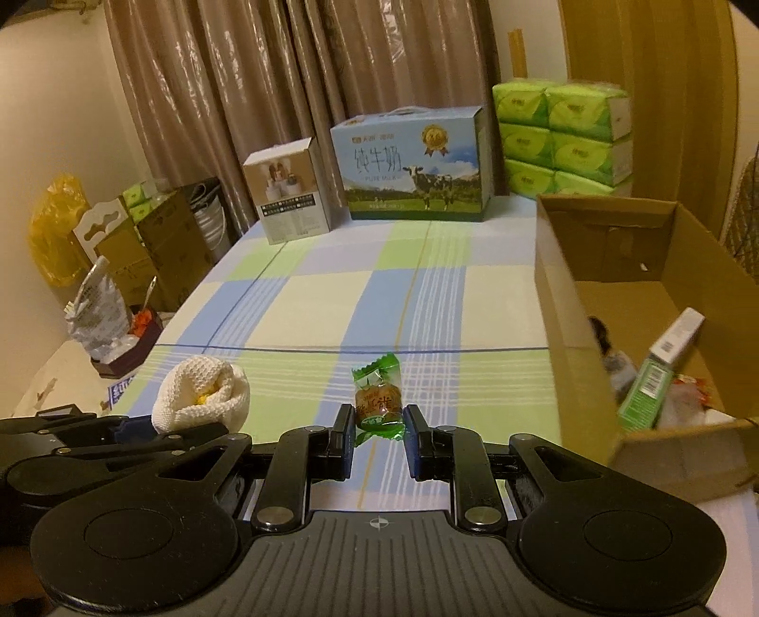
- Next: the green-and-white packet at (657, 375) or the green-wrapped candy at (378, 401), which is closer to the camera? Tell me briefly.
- Closer: the green-wrapped candy
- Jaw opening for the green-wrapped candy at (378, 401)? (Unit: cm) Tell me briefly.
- About 2.0 cm across.
